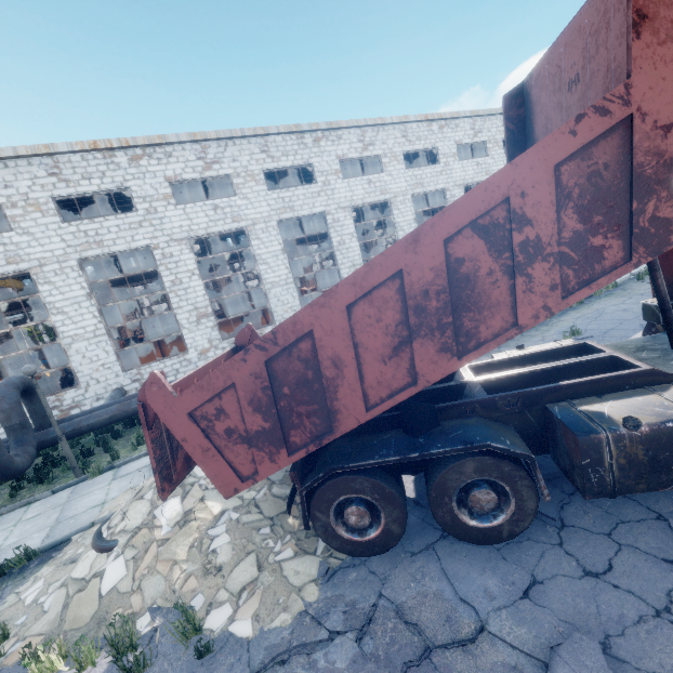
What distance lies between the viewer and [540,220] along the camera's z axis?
10.6 feet

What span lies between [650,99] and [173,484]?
6665 mm

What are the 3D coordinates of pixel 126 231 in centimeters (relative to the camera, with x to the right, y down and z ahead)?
(-924, -462, 1524)

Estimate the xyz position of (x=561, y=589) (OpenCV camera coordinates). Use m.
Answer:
(2.37, 2.67, 3.63)

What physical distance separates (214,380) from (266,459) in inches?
45.5

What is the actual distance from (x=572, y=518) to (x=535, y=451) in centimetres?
90

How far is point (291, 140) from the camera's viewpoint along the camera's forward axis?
18206 millimetres

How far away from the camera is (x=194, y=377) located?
5.52 m

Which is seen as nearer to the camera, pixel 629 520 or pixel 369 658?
pixel 369 658

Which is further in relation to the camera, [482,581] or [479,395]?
[479,395]

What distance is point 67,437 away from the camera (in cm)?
1110

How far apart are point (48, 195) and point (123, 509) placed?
14.3 m

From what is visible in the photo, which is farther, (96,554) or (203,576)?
(96,554)

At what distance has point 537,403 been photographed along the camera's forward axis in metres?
4.45

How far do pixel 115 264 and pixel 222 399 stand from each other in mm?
32766

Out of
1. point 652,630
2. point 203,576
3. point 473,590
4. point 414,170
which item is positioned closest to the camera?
point 652,630

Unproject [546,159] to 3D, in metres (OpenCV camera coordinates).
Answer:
(1.88, -1.57, 3.11)

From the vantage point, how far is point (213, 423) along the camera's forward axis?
425 centimetres

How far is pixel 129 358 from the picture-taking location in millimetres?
18155

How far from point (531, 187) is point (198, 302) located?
15.9 metres

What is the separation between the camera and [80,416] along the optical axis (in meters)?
12.1

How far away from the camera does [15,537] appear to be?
7581mm

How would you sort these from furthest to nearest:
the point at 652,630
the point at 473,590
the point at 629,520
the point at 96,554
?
the point at 96,554 → the point at 629,520 → the point at 473,590 → the point at 652,630
